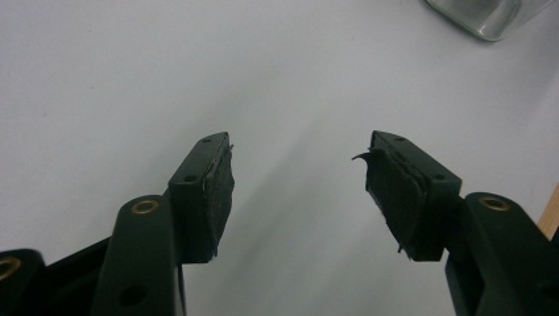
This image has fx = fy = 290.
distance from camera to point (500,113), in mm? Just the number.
191
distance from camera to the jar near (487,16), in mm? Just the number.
211
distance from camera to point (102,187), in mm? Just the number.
158
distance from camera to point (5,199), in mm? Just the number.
152
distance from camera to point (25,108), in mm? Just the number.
166
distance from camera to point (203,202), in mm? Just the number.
76
